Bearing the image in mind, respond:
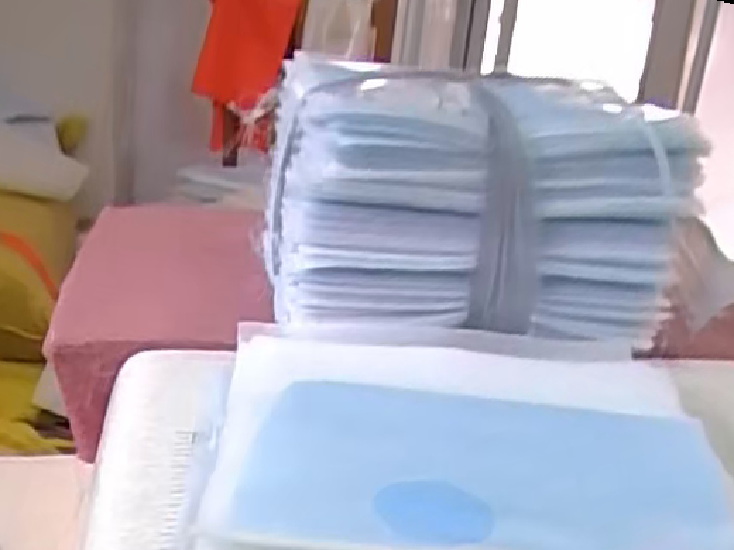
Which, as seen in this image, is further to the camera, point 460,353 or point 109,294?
point 109,294

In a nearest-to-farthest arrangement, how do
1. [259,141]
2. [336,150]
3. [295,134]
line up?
[336,150]
[295,134]
[259,141]

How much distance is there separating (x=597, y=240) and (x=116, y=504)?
308mm

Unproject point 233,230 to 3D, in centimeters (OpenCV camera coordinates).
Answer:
(-10.1, -3.4, 69.2)

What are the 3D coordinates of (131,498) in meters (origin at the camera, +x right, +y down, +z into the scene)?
(-0.107, 0.102, 0.414)

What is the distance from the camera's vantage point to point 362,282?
1.740 ft

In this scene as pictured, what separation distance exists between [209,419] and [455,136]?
0.21 meters

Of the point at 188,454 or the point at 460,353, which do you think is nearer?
the point at 188,454

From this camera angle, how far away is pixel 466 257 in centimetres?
53.2

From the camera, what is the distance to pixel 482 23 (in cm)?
170.2

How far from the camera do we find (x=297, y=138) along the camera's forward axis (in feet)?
1.81

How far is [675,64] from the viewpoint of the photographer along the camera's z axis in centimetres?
243.5

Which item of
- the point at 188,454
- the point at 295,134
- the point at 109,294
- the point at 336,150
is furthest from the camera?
the point at 109,294

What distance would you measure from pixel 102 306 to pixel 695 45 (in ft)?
6.68

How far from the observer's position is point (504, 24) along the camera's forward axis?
5.844 feet

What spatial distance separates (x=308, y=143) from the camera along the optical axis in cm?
54.7

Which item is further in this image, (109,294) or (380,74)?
(109,294)

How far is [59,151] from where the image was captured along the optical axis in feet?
6.74

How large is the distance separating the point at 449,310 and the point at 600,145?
5.11 inches

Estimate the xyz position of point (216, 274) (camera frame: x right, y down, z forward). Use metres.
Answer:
(-0.115, -0.001, 0.701)

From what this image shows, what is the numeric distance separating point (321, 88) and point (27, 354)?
4.320 ft

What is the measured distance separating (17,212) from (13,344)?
0.28 m

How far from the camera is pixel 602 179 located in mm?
532
